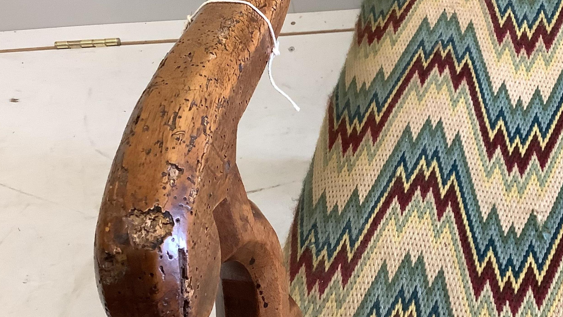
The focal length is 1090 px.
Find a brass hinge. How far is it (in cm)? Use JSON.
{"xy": [87, 43], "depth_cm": 121.4}
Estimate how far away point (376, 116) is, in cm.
64.7
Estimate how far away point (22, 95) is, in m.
1.182
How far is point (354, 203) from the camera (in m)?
0.621
